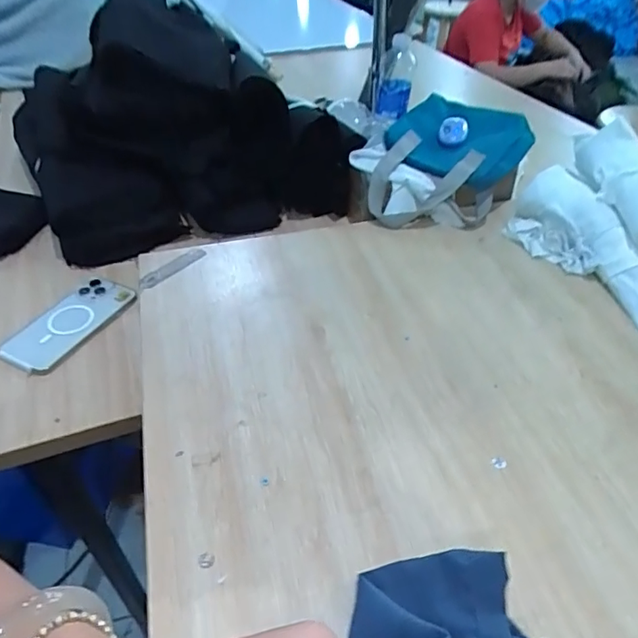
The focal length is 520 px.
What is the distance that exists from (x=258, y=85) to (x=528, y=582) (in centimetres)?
71.9

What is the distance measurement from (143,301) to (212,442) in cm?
25.3

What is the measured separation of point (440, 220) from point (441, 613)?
21.03 inches

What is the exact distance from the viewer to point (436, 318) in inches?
23.31

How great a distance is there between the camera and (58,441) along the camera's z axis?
531 millimetres

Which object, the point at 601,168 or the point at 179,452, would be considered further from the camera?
the point at 601,168

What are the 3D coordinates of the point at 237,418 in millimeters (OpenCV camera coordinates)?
(-78, 94, 492)

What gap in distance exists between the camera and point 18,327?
2.057ft

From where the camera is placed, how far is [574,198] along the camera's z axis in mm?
675

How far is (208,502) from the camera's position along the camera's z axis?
431 mm

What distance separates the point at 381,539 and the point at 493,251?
432 millimetres

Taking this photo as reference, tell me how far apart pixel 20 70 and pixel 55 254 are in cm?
73.4

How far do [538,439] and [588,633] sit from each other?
6.25 inches

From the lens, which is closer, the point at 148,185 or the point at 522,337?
the point at 522,337

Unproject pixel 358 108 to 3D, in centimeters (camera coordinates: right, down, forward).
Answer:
(7.7, -41.2, 101.9)

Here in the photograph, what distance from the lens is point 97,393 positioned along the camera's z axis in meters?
0.57

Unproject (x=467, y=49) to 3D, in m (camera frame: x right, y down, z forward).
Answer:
(0.595, -1.083, 2.083)

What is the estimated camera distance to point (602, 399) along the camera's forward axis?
19.98 inches

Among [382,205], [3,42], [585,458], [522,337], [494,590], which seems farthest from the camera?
[3,42]

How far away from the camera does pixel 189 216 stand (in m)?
0.80

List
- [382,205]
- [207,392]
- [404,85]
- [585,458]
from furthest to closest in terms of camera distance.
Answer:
[404,85], [382,205], [207,392], [585,458]

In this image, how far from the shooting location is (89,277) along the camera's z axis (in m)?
0.71
